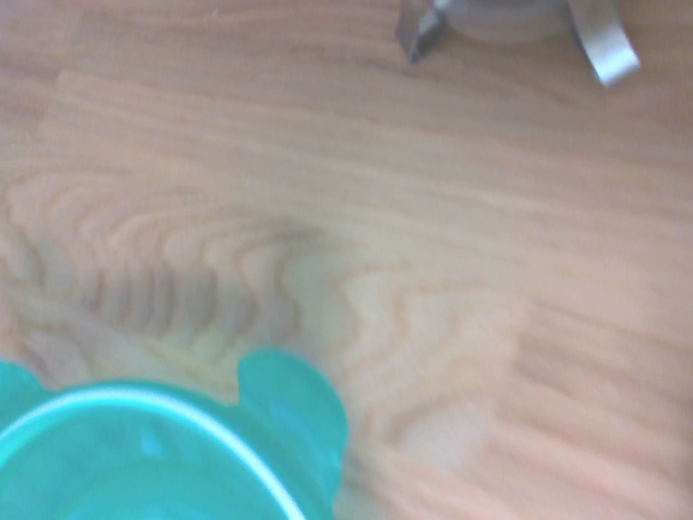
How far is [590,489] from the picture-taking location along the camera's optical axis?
17.9 cm

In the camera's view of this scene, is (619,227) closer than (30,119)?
Yes

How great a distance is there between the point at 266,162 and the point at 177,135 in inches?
1.49

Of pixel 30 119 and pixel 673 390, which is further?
pixel 30 119

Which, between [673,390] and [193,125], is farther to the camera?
[193,125]

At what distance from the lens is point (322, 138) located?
0.225 metres

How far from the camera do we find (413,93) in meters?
0.214

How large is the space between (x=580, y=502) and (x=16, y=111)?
0.242 m

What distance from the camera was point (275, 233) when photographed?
0.746 feet

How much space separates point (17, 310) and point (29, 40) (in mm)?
105

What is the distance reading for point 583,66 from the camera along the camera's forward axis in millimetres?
194

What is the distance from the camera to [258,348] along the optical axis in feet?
0.735

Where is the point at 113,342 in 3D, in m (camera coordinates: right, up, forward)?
(-0.078, -0.028, 0.247)

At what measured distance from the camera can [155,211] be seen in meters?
0.248

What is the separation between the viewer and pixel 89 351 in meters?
0.251

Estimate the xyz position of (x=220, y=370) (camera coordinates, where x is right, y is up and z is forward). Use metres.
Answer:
(-0.039, -0.035, 0.228)

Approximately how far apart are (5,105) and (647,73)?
23.2 cm

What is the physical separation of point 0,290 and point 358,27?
0.163 m

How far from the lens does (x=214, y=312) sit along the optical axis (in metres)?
0.232

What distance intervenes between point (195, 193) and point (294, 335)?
0.201ft

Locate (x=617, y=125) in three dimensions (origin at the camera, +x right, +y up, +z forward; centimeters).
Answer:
(7.0, 3.5, 18.9)
